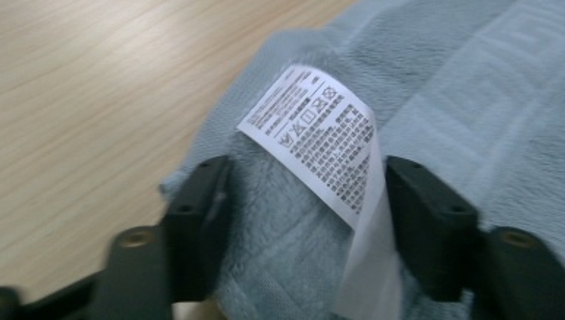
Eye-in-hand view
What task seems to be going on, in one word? Grasping
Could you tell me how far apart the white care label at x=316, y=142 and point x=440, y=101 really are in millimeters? 62 millimetres.
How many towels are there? There is one towel.
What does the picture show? A dark two-fingered gripper is positioned around a grey-blue towel with a white care label, on a light wood-grain surface.
